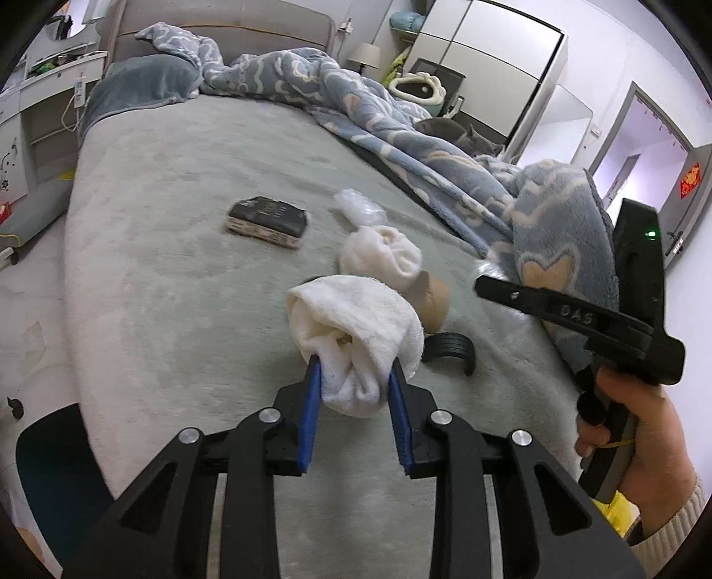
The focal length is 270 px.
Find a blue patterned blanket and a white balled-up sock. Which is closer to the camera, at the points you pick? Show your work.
Blue patterned blanket: pixel (445, 147), depth: about 42.2 cm
White balled-up sock: pixel (356, 334), depth: about 10.9 cm
Depths: 10.9 < 42.2
Closer to the camera: white balled-up sock
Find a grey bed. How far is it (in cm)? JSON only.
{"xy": [177, 276], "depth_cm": 17.8}
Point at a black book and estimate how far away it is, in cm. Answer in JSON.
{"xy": [266, 220], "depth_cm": 22.3}
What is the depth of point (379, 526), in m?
0.108
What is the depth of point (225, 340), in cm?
15.9
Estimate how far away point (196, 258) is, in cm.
19.5
